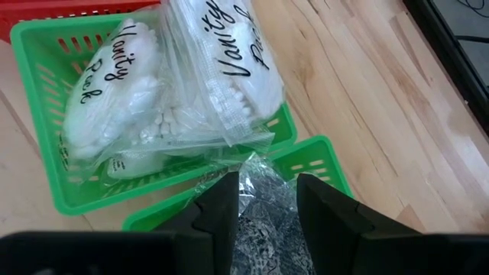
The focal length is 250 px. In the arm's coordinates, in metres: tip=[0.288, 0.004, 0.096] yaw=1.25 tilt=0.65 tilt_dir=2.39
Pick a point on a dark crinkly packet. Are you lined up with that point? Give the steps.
Dark crinkly packet: at (267, 218)
Going straight down, the gripper lands at: (217, 187)
Error right in the image ≈ 0.016 m
Error up in the image ≈ -0.019 m
Image right, in the arm's axes = (cos(yaw), sin(yaw)) = (cos(1.25), sin(1.25)) = (0.315, 0.949)
Image up, in the arm's axes = (-sin(yaw), cos(yaw)) = (-0.949, 0.315)
Move = error right · image right + error up · image up = 0.016 · (0.315, 0.949) + (-0.019) · (-0.949, 0.315) = (0.023, 0.009) m
New position = tip + move = (0.288, 0.004) + (0.023, 0.009) = (0.311, 0.013) m
Distance to move = √(0.023² + 0.009²) = 0.025 m
Lined up (within 0.02 m)? 0.025 ≥ 0.02, so no
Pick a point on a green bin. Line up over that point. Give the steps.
Green bin: at (325, 156)
Going straight down, the gripper lands at: (217, 187)
Error right in the image ≈ 0.073 m
Error up in the image ≈ 0.023 m
Image right, in the arm's axes = (cos(yaw), sin(yaw)) = (cos(1.25), sin(1.25)) = (0.315, 0.949)
Image up, in the arm's axes = (-sin(yaw), cos(yaw)) = (-0.949, 0.315)
Move = error right · image right + error up · image up = 0.073 · (0.315, 0.949) + 0.023 · (-0.949, 0.315) = (0.001, 0.077) m
New position = tip + move = (0.288, 0.004) + (0.001, 0.077) = (0.289, 0.081) m
Distance to move = √(0.001² + 0.077²) = 0.077 m
Lined up before moving (within 0.02 m)? 0.077 ≥ 0.02, so no
